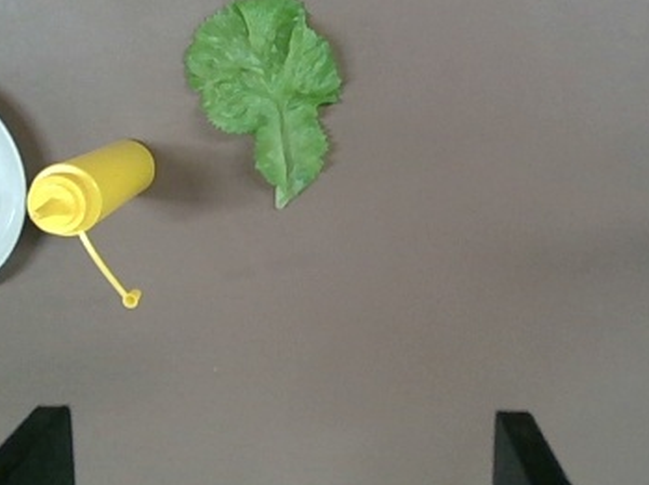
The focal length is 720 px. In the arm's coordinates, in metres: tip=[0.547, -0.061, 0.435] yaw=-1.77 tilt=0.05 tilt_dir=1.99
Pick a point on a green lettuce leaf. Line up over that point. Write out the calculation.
Green lettuce leaf: at (261, 69)
Spot straight below the gripper: (340, 161)
Gap right in the image ≈ -0.061 m
Gap up in the image ≈ 0.076 m
Image right, in the arm's axes = (cos(yaw), sin(yaw)) = (cos(-1.77), sin(-1.77)) = (-0.198, -0.980)
Image up, in the arm's axes = (-sin(yaw), cos(yaw)) = (0.980, -0.198)
Move = gap right × image right + gap up × image up = -0.061 × (-0.198, -0.980) + 0.076 × (0.980, -0.198) = (0.087, 0.045) m
New position = tip + move = (0.547, -0.061) + (0.087, 0.045) = (0.634, -0.016) m
Length of the move = √(0.087² + 0.045²) = 0.098 m
Lined up before the move (within 0.02 m)? 0.098 ≥ 0.02, so no
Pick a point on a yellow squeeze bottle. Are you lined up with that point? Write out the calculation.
Yellow squeeze bottle: at (75, 192)
Spot straight below the gripper: (340, 161)
Gap right in the image ≈ -0.167 m
Gap up in the image ≈ 0.001 m
Image right, in the arm's axes = (cos(yaw), sin(yaw)) = (cos(-1.77), sin(-1.77)) = (-0.198, -0.980)
Image up, in the arm's axes = (-sin(yaw), cos(yaw)) = (0.980, -0.198)
Move = gap right × image right + gap up × image up = -0.167 × (-0.198, -0.980) + 0.001 × (0.980, -0.198) = (0.034, 0.163) m
New position = tip + move = (0.547, -0.061) + (0.034, 0.163) = (0.581, 0.102) m
Length of the move = √(0.034² + 0.163²) = 0.167 m
Lined up (within 0.02 m)? 0.167 ≥ 0.02, so no
